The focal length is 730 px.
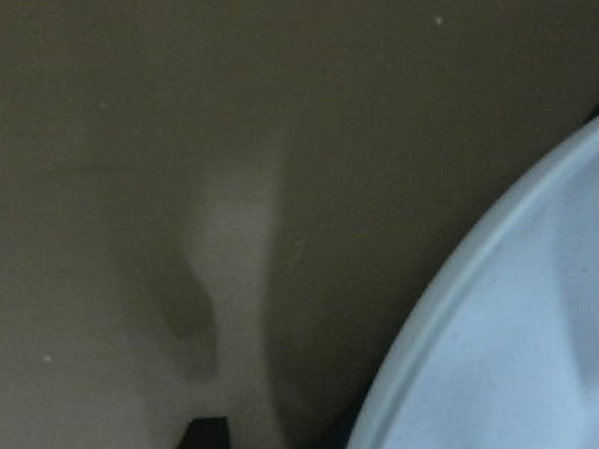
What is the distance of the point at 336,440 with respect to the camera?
180 mm

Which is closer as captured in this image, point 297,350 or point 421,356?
point 421,356

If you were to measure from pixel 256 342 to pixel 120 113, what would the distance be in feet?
0.204

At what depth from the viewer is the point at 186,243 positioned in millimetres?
158

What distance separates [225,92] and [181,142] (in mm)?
13

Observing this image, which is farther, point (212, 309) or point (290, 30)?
point (212, 309)

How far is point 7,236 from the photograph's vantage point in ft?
0.485

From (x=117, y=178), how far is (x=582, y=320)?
110mm

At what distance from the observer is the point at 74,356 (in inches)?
6.43

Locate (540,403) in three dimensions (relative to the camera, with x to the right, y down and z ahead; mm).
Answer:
(57, 43, 172)

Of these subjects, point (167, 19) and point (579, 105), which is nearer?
point (167, 19)

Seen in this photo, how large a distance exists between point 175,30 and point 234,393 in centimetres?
8.7

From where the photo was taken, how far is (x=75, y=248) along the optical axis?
15.2cm

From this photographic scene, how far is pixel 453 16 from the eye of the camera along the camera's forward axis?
150 mm

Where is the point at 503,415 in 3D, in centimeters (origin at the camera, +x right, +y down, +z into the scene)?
(4.7, 4.4, 16.8)

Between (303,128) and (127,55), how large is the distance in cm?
3.8

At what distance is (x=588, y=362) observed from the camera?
17.5 centimetres

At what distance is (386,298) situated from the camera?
17.7 centimetres

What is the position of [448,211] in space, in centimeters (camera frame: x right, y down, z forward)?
(3.6, -0.3, 17.3)

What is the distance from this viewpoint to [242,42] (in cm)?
14.2
